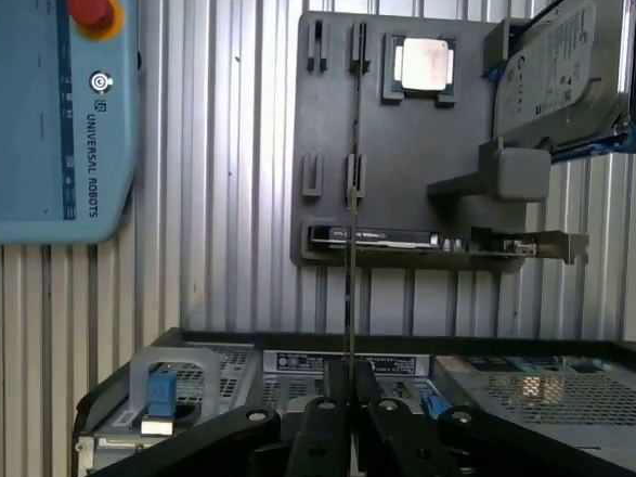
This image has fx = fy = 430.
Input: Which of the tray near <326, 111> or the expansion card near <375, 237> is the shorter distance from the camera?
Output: That's the expansion card.
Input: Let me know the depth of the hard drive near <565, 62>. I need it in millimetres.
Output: The camera is 282 millimetres from the hard drive near <565, 62>.
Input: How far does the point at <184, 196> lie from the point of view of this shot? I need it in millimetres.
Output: I'd say 367 millimetres.
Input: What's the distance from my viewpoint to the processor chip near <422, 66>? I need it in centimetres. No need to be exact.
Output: The camera is 36 centimetres from the processor chip near <422, 66>.
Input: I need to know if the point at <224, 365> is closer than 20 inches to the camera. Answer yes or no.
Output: yes
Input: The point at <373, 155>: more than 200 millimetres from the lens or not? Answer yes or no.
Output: yes
